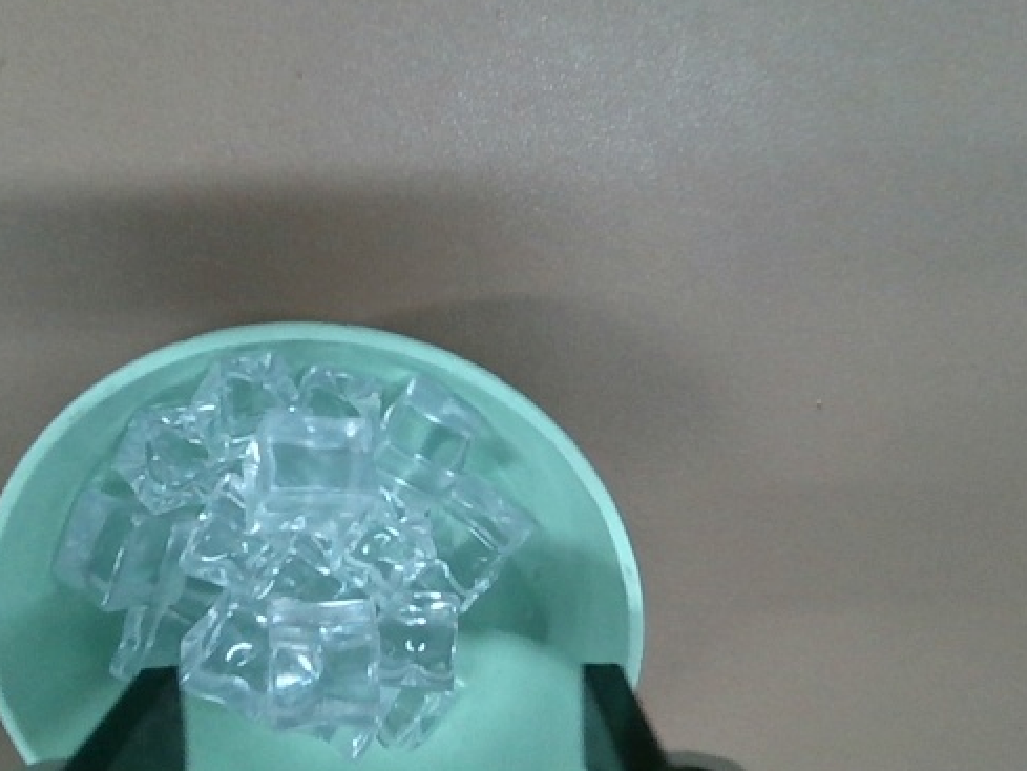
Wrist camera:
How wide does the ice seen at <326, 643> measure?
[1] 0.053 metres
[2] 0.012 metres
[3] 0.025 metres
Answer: 3
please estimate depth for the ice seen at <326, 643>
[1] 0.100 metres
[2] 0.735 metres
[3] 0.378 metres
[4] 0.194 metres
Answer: 4
